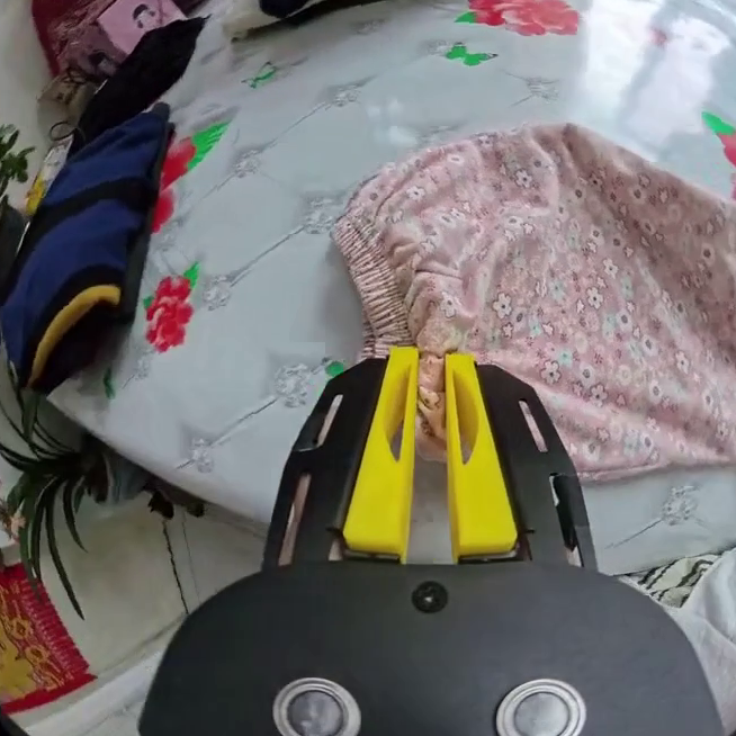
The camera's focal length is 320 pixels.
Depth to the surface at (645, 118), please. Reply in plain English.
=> The surface at (645, 118) has a depth from the camera of 15.3 cm.
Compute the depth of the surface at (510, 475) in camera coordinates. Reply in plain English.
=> In this image, the depth of the surface at (510, 475) is roughly 7.1 cm.
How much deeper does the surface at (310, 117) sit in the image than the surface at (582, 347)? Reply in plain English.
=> Depth-wise, the surface at (310, 117) exceeds the surface at (582, 347) by 8.1 cm.
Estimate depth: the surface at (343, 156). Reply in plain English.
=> Relative to the camera, the surface at (343, 156) sits at a depth of 23.6 cm.
